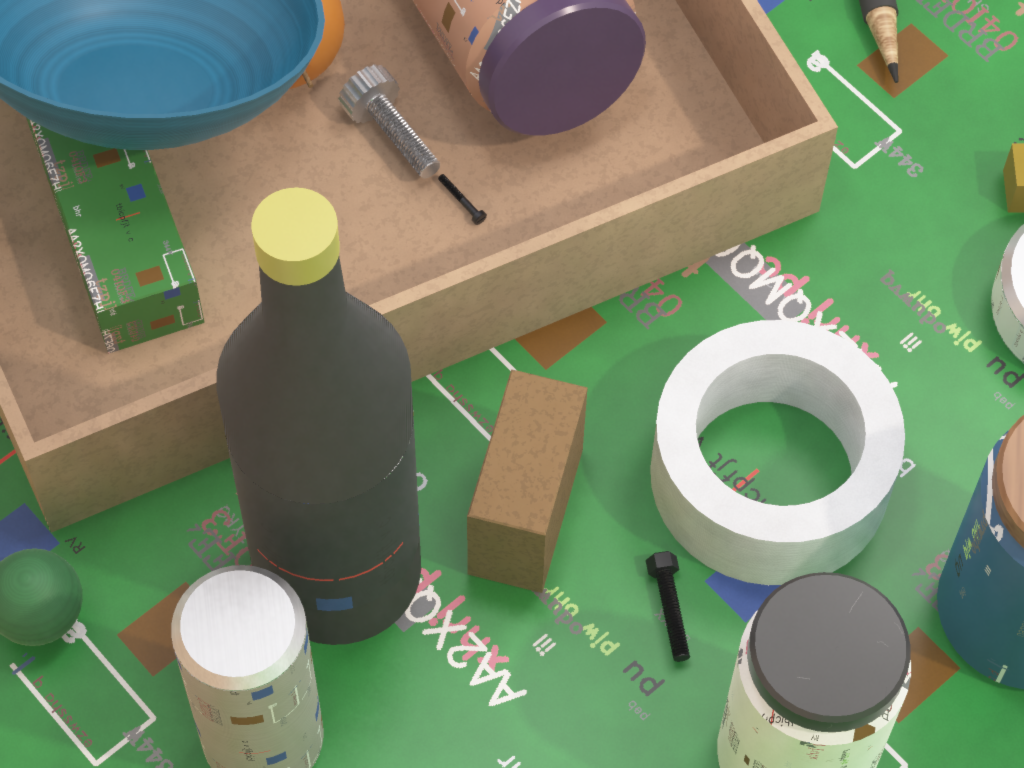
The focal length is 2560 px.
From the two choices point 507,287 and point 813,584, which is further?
point 507,287

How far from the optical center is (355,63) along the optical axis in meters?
1.29

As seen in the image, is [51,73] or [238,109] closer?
[238,109]

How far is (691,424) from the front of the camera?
3.756 ft

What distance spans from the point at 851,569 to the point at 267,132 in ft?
1.18

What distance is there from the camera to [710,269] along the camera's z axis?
123.7 centimetres

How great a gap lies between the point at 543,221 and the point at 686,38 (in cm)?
13.1

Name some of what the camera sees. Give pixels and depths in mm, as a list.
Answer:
- box (526,480): 1112 mm
- bottle (322,430): 971 mm

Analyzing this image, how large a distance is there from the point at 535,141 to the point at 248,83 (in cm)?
15.1

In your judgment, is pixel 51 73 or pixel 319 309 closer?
pixel 319 309

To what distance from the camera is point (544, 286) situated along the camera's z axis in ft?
3.90

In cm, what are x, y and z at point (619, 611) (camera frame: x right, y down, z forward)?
(4.8, 10.2, 115.5)

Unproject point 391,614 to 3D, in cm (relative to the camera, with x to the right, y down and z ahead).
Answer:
(-5.4, 10.3, 114.0)

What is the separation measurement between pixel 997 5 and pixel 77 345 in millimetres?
496

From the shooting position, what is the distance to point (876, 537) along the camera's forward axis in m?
1.17

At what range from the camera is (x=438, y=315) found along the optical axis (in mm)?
1164

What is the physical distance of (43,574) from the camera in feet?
3.66

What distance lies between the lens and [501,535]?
1.11m
